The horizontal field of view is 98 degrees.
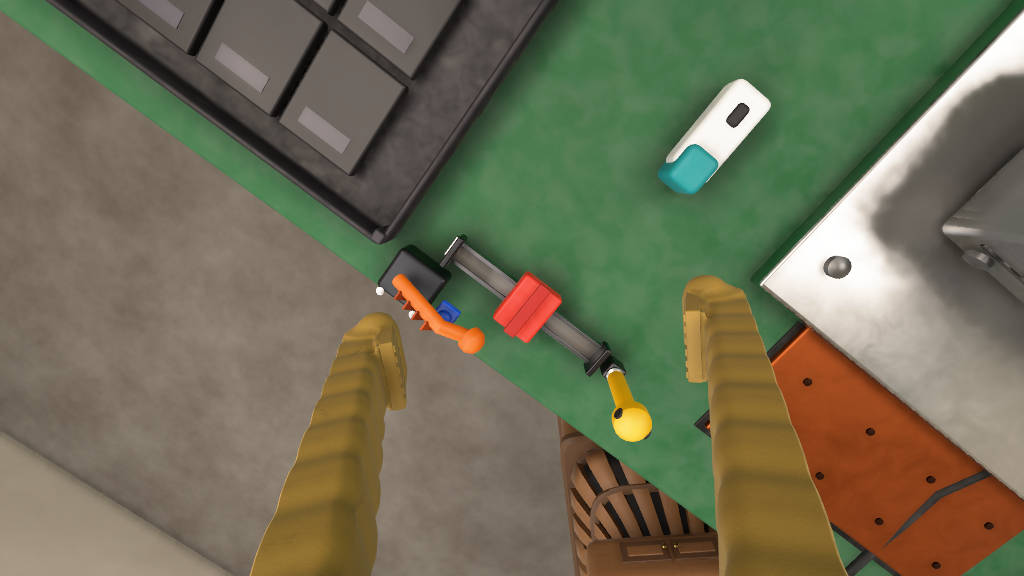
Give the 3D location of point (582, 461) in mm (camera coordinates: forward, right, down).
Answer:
(1254, 197, 484)

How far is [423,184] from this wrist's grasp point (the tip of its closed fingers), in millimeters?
415

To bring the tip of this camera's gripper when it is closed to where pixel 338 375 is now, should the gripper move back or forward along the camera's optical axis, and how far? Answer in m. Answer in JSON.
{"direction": "back", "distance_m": 0.060}

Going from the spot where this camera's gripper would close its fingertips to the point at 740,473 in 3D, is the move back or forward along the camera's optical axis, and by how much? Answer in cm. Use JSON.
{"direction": "back", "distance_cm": 14.0}

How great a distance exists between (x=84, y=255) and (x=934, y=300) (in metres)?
2.274

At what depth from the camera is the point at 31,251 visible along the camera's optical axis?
5.160 ft

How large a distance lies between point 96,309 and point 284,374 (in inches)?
27.85

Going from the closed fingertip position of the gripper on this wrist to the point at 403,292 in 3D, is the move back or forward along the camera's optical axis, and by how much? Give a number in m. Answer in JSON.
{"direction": "forward", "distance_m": 0.361}

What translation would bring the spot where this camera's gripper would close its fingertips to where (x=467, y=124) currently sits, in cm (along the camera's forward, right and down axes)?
(34.3, -7.1, -23.2)

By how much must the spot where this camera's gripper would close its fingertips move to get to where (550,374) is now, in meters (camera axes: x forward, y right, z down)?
(0.469, 0.046, 0.113)

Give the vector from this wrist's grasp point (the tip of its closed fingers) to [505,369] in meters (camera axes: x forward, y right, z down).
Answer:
(0.472, -0.024, 0.106)

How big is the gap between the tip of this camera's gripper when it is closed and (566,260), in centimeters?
43.3

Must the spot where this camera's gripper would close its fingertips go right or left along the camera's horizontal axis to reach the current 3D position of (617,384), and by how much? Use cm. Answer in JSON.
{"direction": "right", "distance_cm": 12.5}

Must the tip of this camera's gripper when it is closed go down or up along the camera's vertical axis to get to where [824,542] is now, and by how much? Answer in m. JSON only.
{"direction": "down", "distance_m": 0.020}

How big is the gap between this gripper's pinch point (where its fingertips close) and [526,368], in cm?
48.1

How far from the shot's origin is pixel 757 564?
0.233 ft

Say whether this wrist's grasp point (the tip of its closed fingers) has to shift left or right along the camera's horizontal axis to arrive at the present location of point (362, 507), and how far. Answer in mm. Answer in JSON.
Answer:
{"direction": "left", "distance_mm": 51}

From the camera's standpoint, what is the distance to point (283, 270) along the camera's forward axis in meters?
1.532

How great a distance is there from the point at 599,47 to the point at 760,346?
1.803 feet

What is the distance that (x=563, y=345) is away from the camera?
662mm
